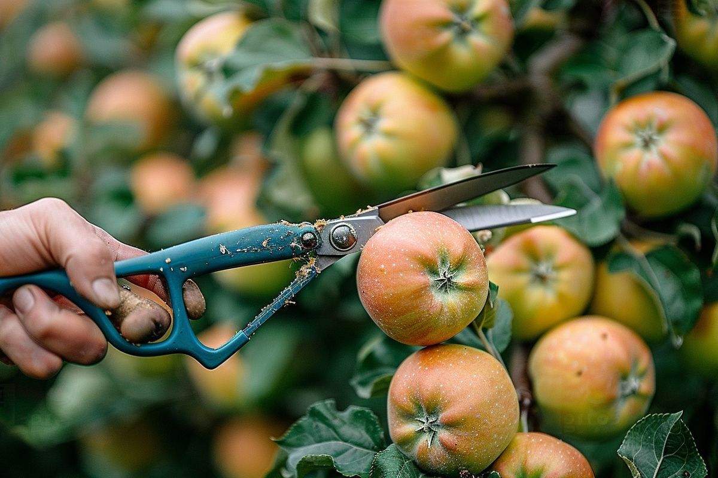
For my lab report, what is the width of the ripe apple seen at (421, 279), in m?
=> Probably around 0.065 m.
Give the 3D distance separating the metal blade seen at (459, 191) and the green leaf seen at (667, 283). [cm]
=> The distance is about 14.5 cm.
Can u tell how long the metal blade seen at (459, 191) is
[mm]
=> It's about 97 mm long.
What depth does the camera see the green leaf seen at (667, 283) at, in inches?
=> Close to 24.6 in.
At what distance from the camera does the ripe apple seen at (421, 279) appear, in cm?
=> The ripe apple seen at (421, 279) sits about 52.1 cm away.
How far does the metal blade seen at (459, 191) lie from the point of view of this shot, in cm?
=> Roughly 57.8 cm.
